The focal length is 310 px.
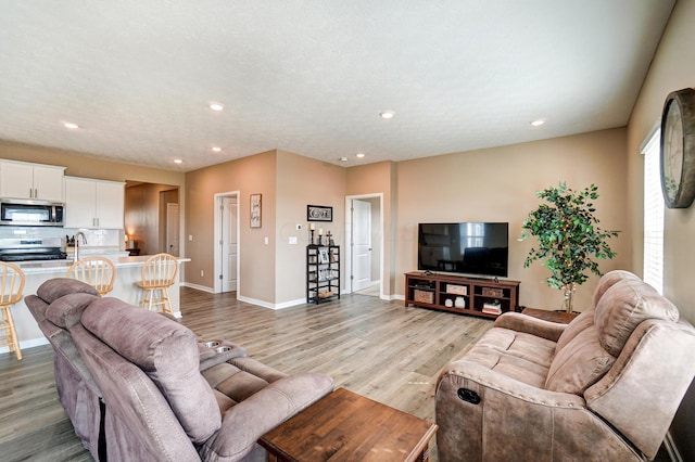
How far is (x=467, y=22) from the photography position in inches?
79.7

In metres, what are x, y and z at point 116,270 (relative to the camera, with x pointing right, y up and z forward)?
(-3.01, -0.52, 4.02)

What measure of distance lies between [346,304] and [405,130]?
10.2ft

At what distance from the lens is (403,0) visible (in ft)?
6.02

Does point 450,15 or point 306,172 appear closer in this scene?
point 450,15

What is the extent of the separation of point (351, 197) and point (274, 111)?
3.18 meters

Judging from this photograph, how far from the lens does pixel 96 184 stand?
18.6 feet

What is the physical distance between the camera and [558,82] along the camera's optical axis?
111 inches

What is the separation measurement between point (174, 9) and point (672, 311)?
9.79 ft

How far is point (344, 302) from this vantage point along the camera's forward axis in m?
5.71

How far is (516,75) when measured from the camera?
269 centimetres

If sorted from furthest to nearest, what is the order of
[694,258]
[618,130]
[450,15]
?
[618,130] → [450,15] → [694,258]

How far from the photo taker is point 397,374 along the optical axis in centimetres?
280

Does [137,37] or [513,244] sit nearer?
[137,37]

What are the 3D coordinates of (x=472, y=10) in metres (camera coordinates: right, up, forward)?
(0.78, 1.37, 1.92)

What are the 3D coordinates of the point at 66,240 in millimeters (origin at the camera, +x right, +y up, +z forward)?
(-5092, -167, 5594)

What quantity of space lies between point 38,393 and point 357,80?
372 cm

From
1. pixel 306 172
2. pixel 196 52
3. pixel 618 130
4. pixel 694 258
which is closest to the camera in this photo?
pixel 694 258

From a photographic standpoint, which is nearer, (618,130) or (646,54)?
(646,54)

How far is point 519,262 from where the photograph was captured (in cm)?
468

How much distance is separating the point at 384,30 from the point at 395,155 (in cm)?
346

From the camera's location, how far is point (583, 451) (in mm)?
1193

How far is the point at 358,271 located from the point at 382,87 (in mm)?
4577
